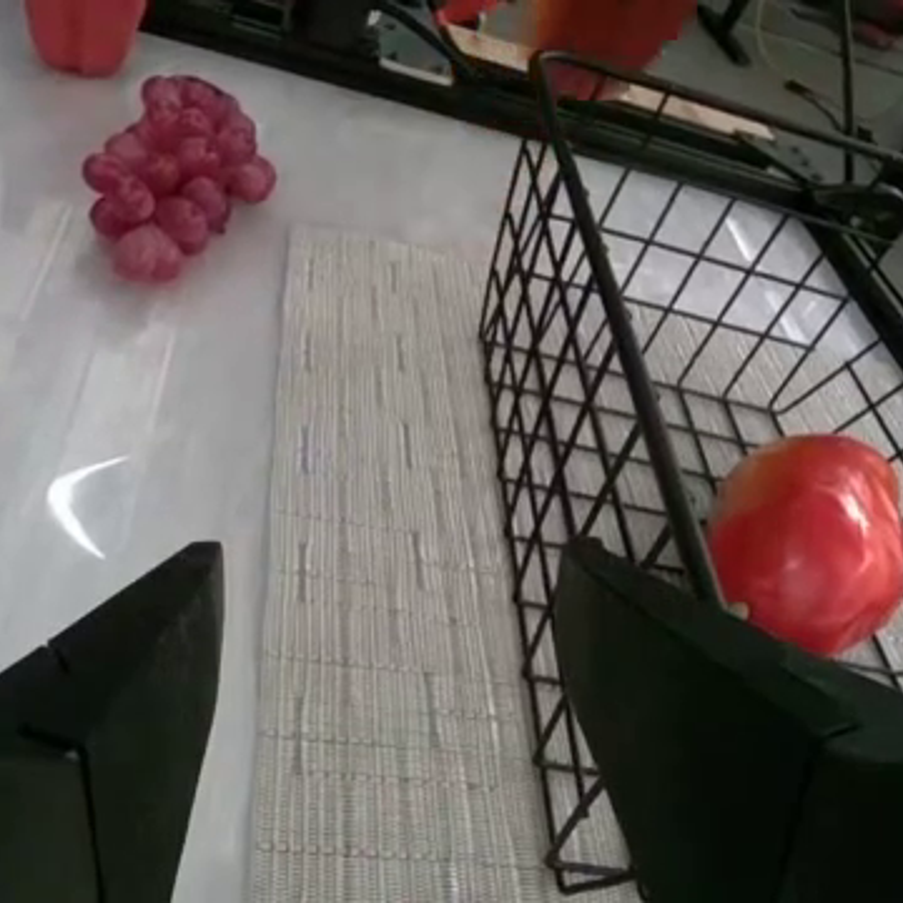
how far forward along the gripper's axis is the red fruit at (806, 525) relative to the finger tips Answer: roughly 14.5 centimeters
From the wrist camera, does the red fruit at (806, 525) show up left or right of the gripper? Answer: right
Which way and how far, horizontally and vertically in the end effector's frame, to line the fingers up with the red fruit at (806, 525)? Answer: right 14.5 centimeters / down 6.0 centimeters
